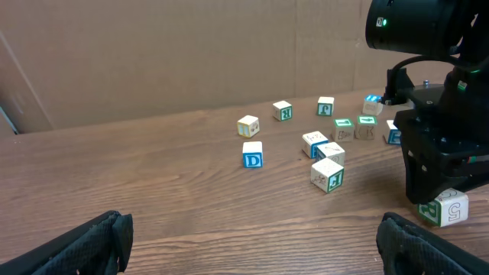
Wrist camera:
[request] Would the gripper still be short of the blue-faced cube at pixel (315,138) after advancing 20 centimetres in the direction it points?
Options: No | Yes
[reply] Yes
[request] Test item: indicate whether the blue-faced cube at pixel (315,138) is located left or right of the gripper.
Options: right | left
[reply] right
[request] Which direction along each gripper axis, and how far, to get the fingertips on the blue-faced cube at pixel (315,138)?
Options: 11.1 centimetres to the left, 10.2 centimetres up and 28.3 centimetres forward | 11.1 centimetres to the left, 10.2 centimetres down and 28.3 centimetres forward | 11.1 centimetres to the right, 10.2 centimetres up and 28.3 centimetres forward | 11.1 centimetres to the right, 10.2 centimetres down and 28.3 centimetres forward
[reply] 11.1 centimetres to the right, 10.2 centimetres down and 28.3 centimetres forward
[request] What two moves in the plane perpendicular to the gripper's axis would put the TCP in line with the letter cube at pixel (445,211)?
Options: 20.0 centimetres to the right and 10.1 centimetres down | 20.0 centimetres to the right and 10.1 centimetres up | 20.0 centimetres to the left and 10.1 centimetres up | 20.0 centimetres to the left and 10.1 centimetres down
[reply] 20.0 centimetres to the right and 10.1 centimetres down
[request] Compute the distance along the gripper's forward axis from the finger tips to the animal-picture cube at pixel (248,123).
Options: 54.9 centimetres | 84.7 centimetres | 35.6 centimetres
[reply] 35.6 centimetres
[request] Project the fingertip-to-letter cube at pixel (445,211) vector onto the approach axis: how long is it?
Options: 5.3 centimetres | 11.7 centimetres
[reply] 11.7 centimetres
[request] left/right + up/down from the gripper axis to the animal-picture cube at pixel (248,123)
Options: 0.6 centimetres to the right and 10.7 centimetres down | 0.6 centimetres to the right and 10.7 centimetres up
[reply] 0.6 centimetres to the right and 10.7 centimetres down
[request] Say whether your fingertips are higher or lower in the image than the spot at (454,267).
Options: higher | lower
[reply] higher
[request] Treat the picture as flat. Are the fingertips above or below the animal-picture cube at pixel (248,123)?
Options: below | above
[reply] below
